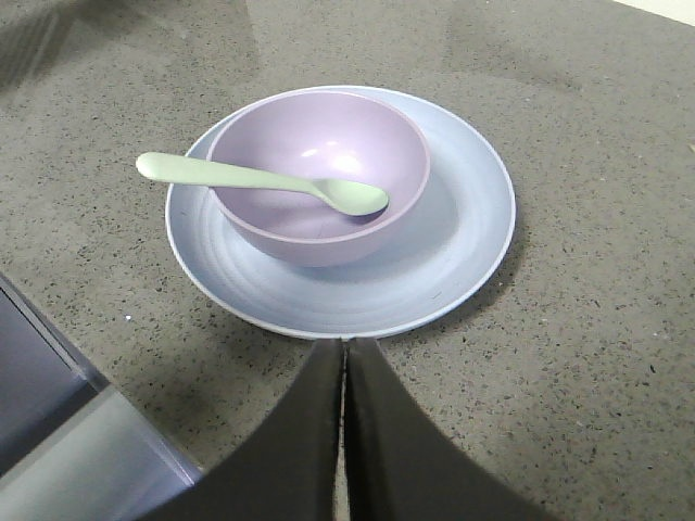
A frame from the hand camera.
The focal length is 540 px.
the point at (506, 77) camera distance: 49 centimetres.
the point at (266, 233) camera distance: 29 centimetres.
the point at (581, 345) camera distance: 31 centimetres.
the point at (577, 488) camera distance: 27 centimetres.
the point at (407, 237) camera distance: 36 centimetres.
the point at (373, 459) camera distance: 7 centimetres.
depth to the point at (593, 21): 55 centimetres.
